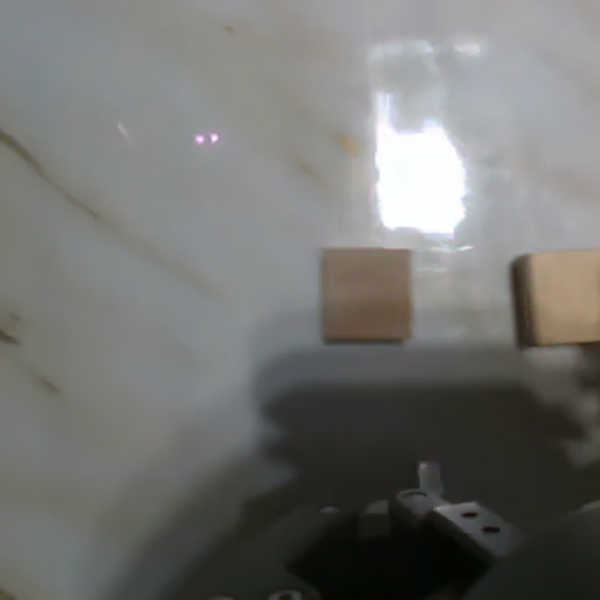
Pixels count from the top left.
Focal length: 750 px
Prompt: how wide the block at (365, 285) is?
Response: 2.8 cm

